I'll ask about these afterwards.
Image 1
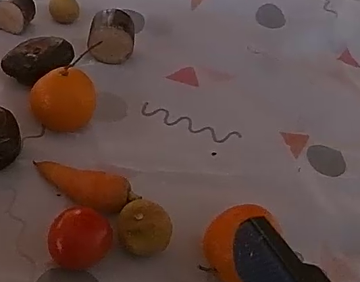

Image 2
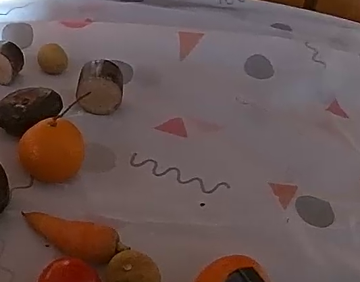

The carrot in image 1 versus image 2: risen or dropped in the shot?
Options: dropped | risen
risen

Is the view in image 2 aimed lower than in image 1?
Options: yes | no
no

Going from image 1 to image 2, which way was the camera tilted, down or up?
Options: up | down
up

